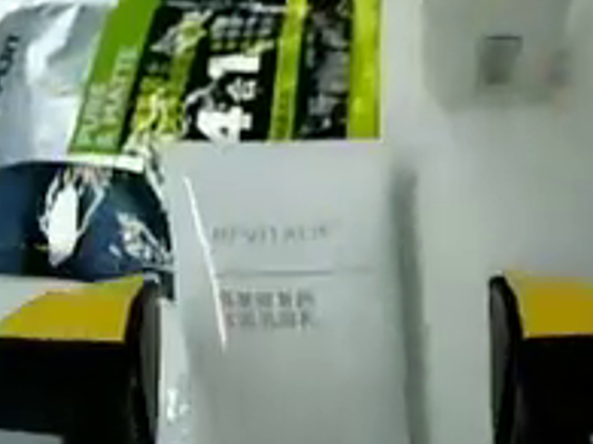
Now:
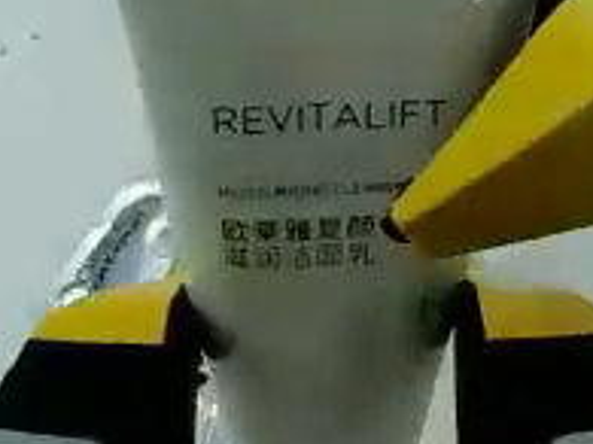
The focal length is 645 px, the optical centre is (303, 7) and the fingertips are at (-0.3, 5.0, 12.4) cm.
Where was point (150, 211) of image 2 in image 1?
[26, 31]
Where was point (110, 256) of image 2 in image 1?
out of view
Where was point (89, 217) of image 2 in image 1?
out of view
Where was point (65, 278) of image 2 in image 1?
out of view
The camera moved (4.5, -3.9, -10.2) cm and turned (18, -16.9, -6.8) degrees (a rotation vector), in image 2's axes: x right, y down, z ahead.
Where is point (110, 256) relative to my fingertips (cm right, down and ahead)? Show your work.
In image 1: out of view, so can't triangulate
Estimated depth ≈ 31.6 cm
Right of the camera ≈ -10.3 cm
Down from the camera ≈ 13.4 cm
Offset = (right, down, depth) − fingertips = (-10.3, 13.4, 31.6) − (-0.3, 5.0, 12.4) = (-10.0, 8.4, 19.2) cm
Between the fingers? no
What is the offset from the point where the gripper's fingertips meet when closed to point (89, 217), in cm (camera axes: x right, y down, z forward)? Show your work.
In image 1: out of view, so can't triangulate
Estimated depth ≈ 35.1 cm
Right of the camera ≈ -12.6 cm
Down from the camera ≈ 12.4 cm
Offset = (right, down, depth) − fingertips = (-12.6, 12.4, 35.1) − (-0.3, 5.0, 12.4) = (-12.3, 7.4, 22.7) cm
Between the fingers? no
